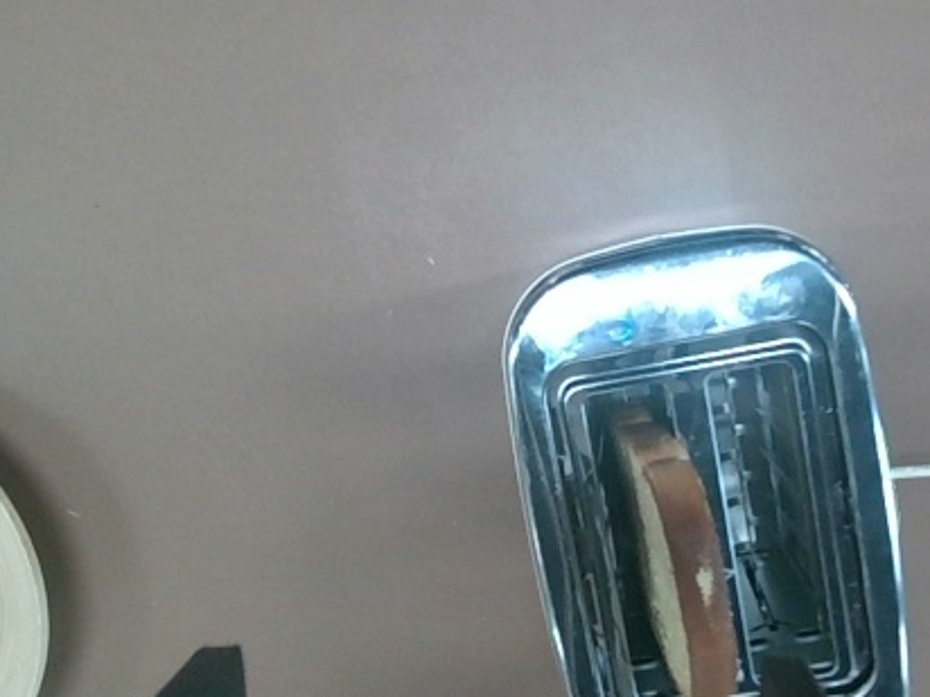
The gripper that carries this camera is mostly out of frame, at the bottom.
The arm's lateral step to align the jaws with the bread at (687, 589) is 0.055 m to the right.
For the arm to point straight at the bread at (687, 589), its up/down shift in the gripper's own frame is 0.045 m down.
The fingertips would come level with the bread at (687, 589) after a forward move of 0.154 m.
